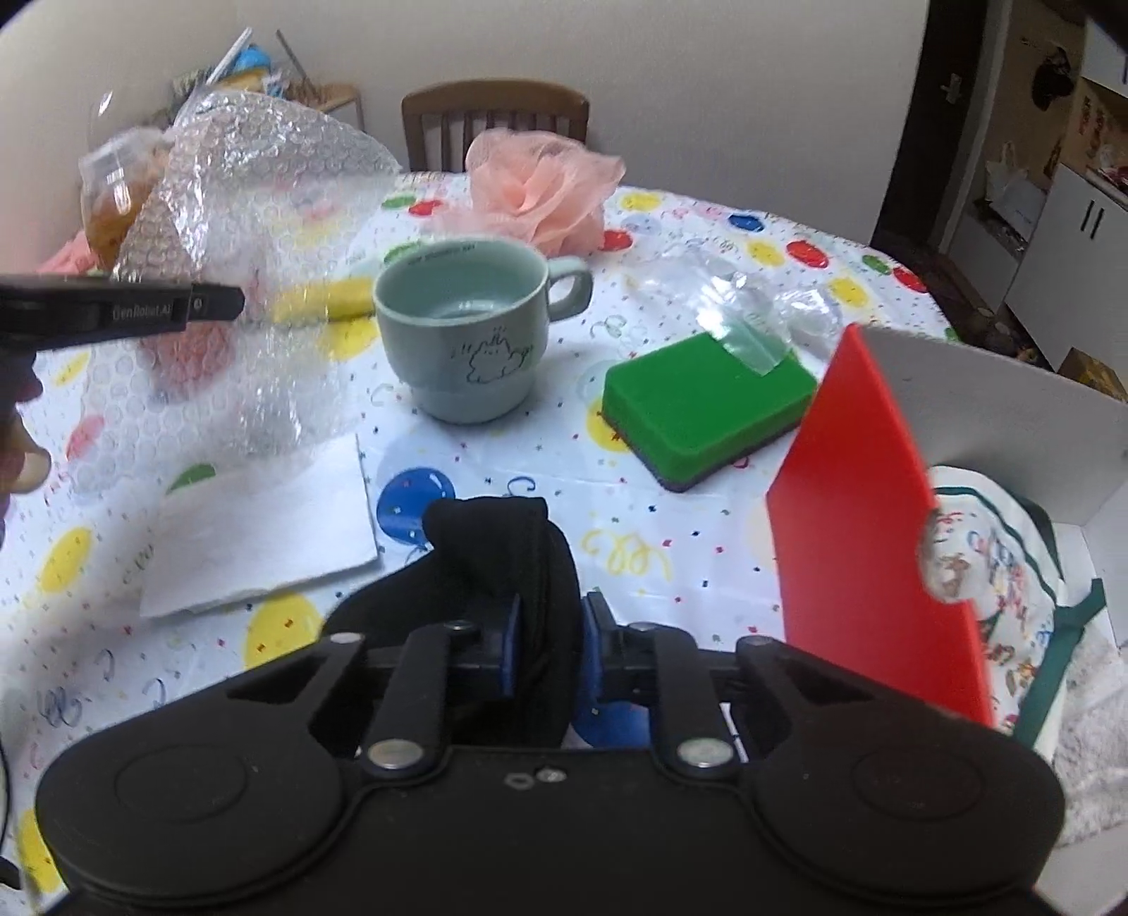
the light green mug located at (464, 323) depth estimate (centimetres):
21.4
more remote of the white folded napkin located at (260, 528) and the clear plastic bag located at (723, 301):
clear plastic bag
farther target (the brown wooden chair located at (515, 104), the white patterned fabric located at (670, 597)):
brown wooden chair
